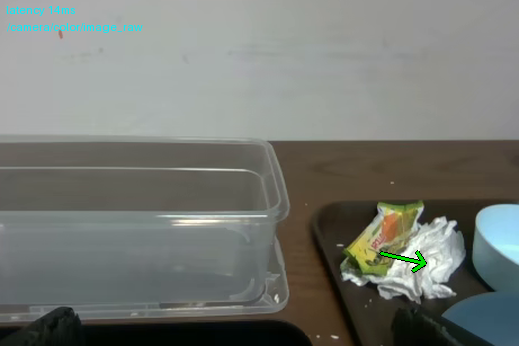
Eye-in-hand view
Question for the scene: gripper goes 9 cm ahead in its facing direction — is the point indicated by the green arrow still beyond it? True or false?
True.
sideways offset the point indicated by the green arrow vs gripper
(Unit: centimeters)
Right: 17.0 cm.
